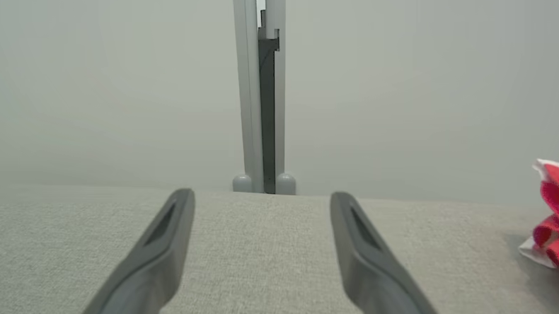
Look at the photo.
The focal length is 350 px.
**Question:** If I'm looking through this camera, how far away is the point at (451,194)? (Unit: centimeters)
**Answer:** 63.6 centimeters

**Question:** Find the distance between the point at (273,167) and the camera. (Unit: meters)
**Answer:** 0.685 meters

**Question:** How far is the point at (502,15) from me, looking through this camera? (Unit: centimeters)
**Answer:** 52.0 centimeters

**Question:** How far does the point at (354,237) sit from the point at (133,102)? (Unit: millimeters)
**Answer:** 625 millimeters

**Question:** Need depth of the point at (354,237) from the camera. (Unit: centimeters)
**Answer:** 8.7 centimeters

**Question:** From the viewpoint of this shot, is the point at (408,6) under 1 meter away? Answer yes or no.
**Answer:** Yes

